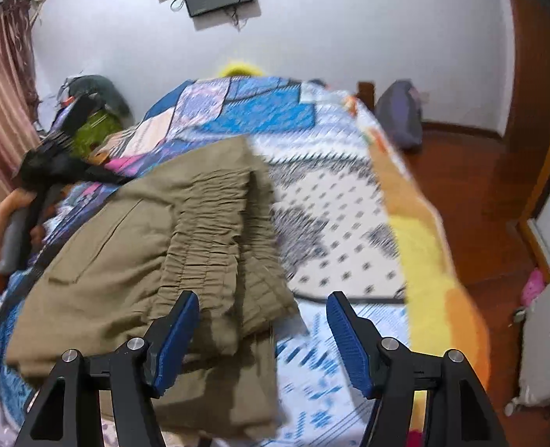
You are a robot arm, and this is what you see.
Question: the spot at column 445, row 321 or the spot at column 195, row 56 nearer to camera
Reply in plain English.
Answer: The spot at column 445, row 321.

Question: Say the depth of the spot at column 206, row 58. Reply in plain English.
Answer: Looks like 125.2 cm.

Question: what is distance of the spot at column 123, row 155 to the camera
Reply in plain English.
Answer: I'd estimate 62.3 cm.

